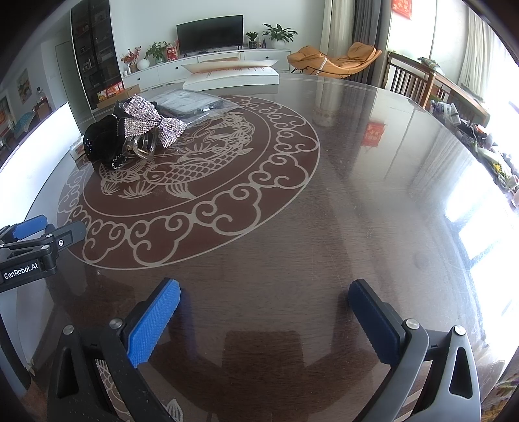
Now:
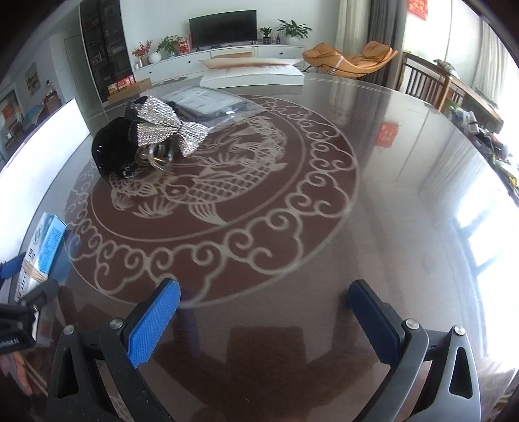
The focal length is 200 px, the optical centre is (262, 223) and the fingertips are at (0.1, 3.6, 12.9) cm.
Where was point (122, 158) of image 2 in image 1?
[110, 150]
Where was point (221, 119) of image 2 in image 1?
[198, 116]
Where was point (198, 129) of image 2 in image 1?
[177, 124]
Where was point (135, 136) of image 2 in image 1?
[122, 129]
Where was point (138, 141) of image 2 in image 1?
[124, 133]
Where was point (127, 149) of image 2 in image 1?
[115, 143]
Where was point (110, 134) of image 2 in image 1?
[100, 131]
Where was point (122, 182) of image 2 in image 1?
[110, 173]
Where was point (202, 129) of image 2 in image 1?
[181, 124]
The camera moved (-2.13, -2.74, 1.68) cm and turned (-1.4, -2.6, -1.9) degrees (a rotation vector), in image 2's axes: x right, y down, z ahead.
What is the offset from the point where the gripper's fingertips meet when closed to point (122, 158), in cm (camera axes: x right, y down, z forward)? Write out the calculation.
In image 1: (110, 150)
Lens distortion: too large to triangulate
Estimated depth ≈ 16.2 cm
Right of the camera ≈ -14.6 cm
Down from the camera ≈ -6.6 cm
From the fingertips = (right, down, depth) - fingertips = (-14.6, -6.6, 16.2) - (0.1, 3.6, 12.9) = (-14.7, -10.2, 3.3) cm
Is that point where the fingertips would close? no
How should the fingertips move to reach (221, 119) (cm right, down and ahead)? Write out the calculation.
In image 1: (198, 116)
Lens distortion: too large to triangulate
Estimated depth ≈ 21.6 cm
Right of the camera ≈ -5.0 cm
Down from the camera ≈ -12.5 cm
From the fingertips = (right, down, depth) - fingertips = (-5.0, -12.5, 21.6) - (0.1, 3.6, 12.9) = (-5.1, -16.1, 8.7) cm
Is that point where the fingertips would close? no
